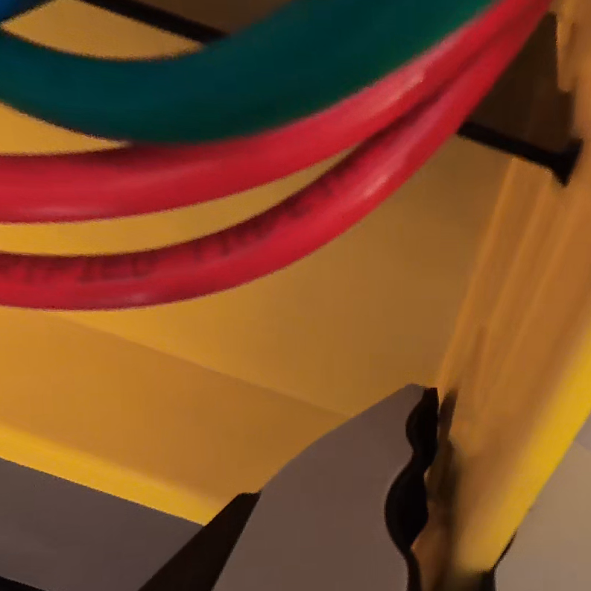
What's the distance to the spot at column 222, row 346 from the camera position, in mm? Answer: 206 millimeters
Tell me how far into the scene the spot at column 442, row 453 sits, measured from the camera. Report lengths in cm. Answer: 11.7 centimeters
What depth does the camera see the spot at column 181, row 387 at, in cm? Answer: 20.6 centimeters
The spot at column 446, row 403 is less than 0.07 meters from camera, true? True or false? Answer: false
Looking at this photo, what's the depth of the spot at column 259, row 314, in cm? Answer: 19.5 centimeters
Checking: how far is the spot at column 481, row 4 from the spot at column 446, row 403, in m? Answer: 0.097 meters
